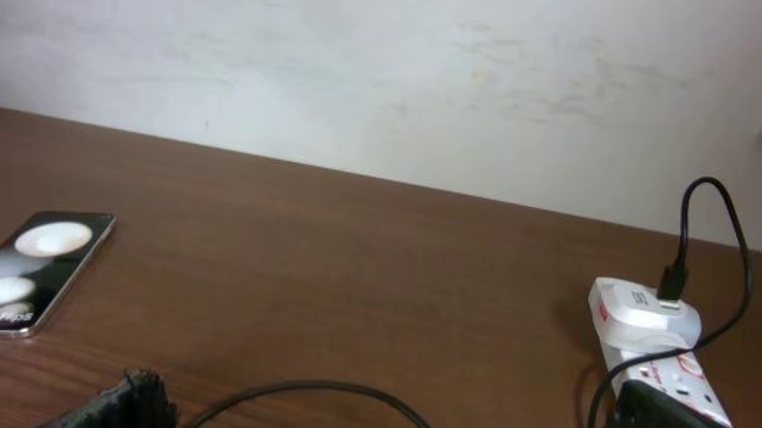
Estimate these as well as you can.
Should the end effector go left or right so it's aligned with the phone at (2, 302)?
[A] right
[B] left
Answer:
[B]
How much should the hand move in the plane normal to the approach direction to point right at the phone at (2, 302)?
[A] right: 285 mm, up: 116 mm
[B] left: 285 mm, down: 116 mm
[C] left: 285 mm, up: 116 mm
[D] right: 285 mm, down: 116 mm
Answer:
[B]
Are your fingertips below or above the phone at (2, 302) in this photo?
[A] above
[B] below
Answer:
[B]
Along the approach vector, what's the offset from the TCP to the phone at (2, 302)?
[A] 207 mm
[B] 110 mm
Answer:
[A]
